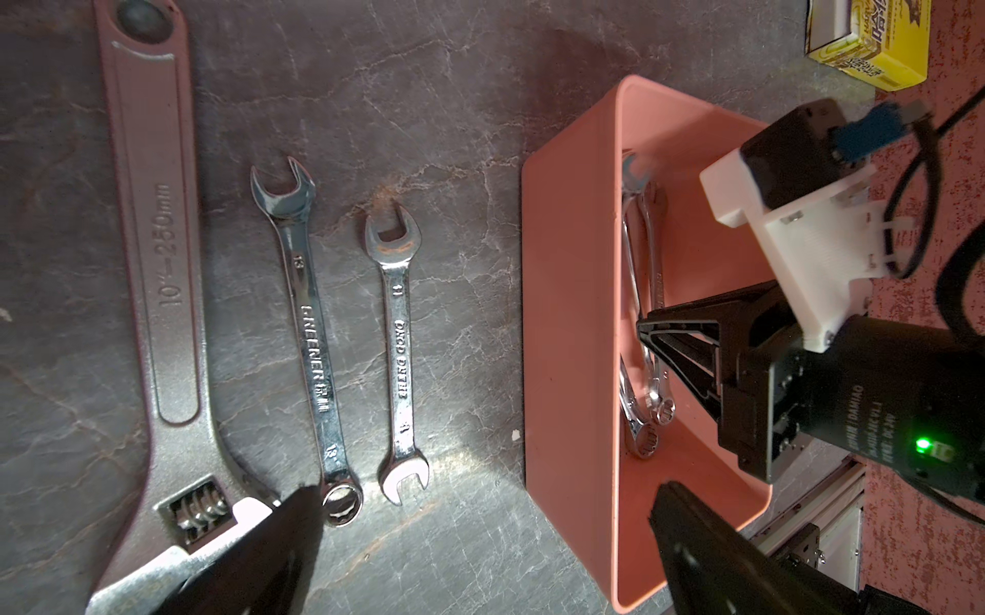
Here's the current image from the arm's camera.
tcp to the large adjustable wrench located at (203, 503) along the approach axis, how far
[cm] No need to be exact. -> 3
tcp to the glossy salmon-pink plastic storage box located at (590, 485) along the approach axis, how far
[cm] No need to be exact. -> 5
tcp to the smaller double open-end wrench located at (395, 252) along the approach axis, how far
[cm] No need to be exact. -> 11
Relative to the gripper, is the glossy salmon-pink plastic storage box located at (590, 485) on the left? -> No
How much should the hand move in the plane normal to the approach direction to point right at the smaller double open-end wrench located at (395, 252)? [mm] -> left by 49 / up by 30
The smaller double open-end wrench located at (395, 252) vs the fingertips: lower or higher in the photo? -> Higher
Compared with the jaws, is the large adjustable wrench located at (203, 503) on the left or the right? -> left
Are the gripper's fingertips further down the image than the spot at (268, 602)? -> No
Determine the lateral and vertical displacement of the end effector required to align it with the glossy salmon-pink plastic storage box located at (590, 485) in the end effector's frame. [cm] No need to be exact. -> right by 5 / down by 6
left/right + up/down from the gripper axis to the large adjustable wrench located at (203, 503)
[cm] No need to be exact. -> left by 12 / down by 5
